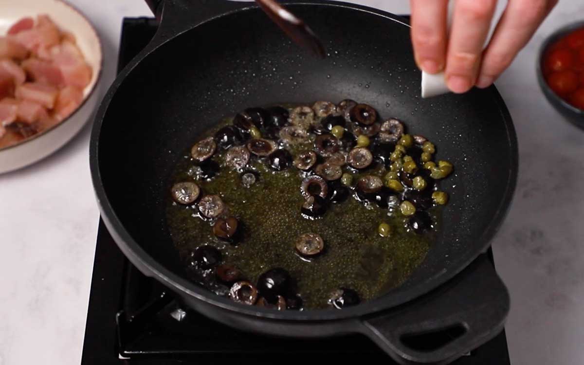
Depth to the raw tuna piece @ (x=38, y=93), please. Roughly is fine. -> ~28 in
